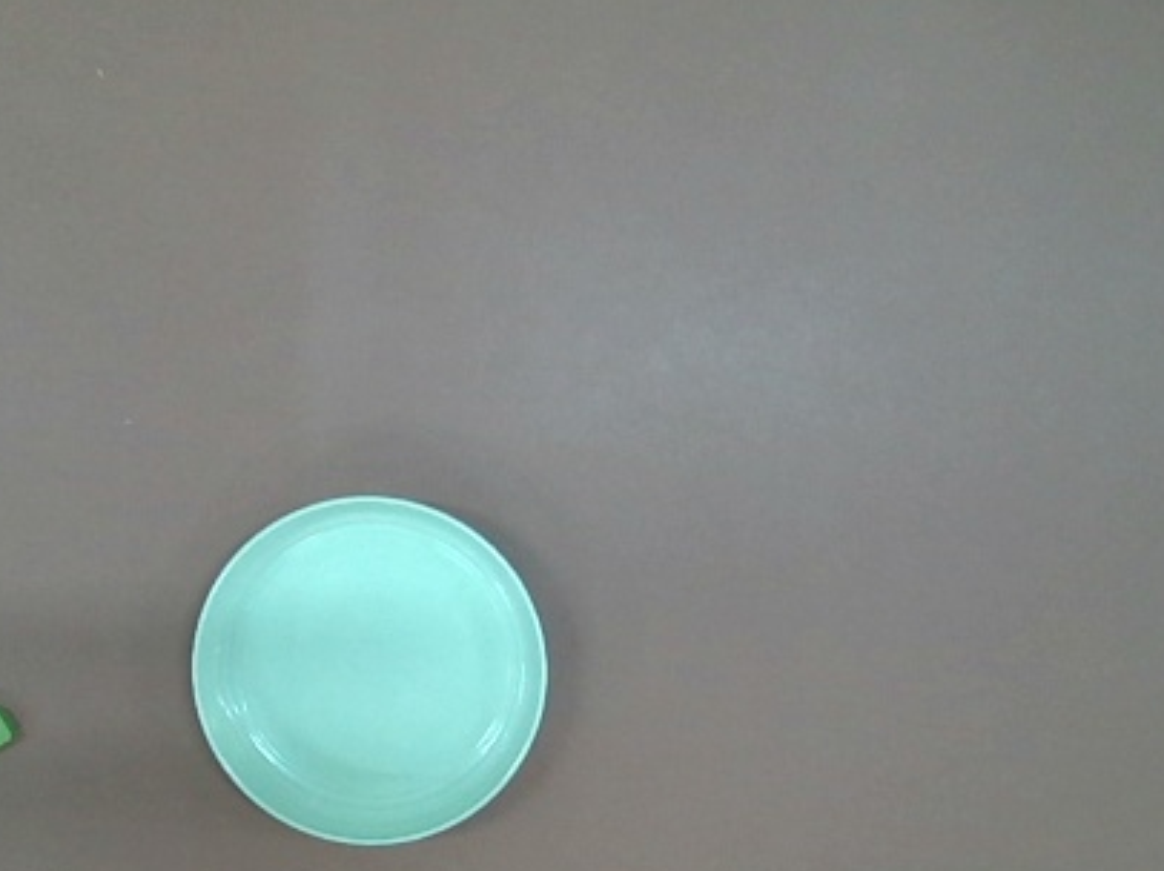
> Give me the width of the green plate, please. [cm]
19.9 cm.
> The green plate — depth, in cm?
64.2 cm.
